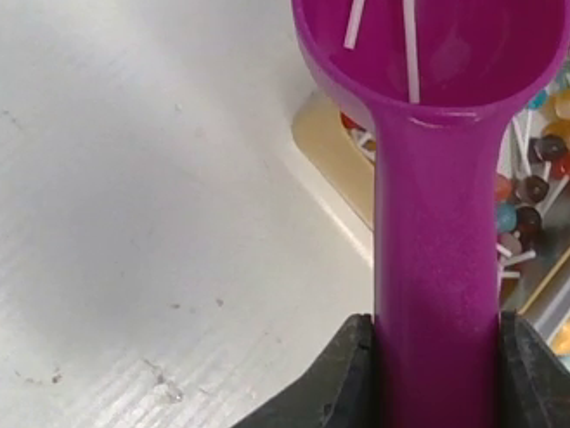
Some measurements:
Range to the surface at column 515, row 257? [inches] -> 12.7
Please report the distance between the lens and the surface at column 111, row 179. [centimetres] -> 29.5
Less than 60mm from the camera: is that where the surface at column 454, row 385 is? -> Nope.
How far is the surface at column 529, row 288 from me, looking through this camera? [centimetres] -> 30.5
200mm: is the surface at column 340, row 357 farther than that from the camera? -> Nope.
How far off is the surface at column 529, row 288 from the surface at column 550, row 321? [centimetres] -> 2.3
